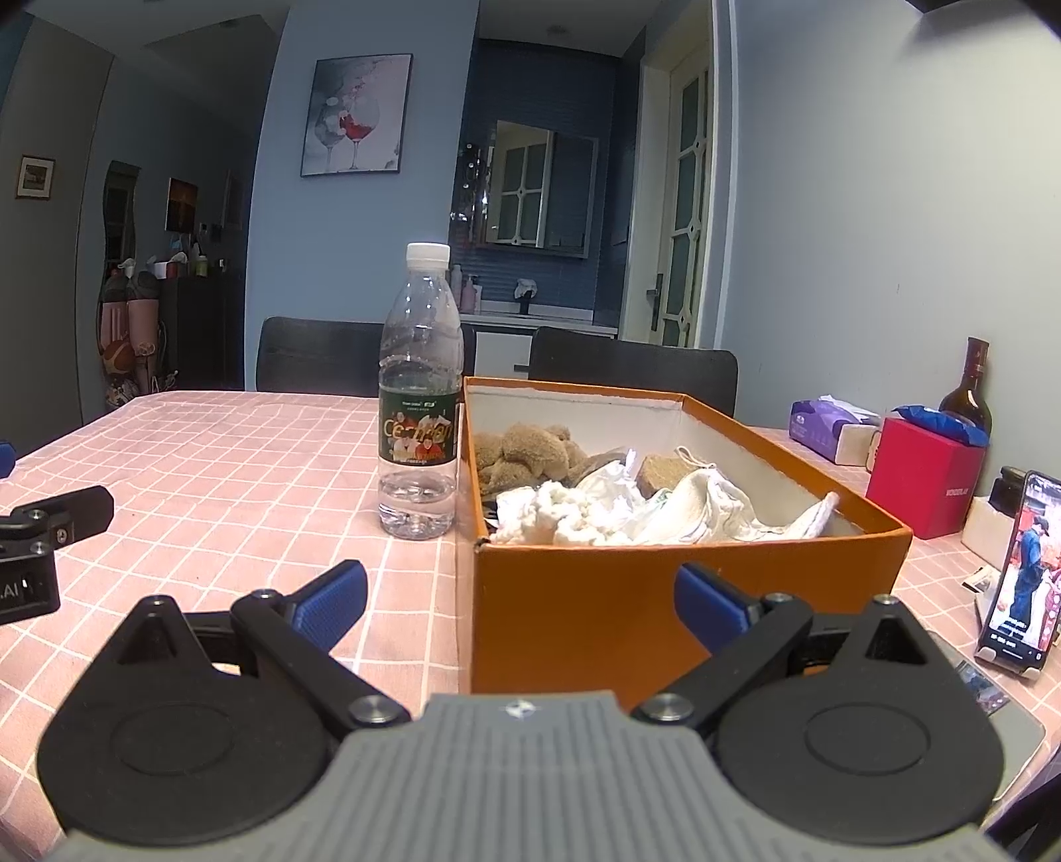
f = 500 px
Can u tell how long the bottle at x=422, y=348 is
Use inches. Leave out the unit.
8.6

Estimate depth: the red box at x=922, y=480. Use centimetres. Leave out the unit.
43.7

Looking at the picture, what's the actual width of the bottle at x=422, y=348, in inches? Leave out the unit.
2.3

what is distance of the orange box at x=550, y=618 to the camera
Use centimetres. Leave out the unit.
16.1

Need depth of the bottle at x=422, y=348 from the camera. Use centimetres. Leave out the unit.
33.3

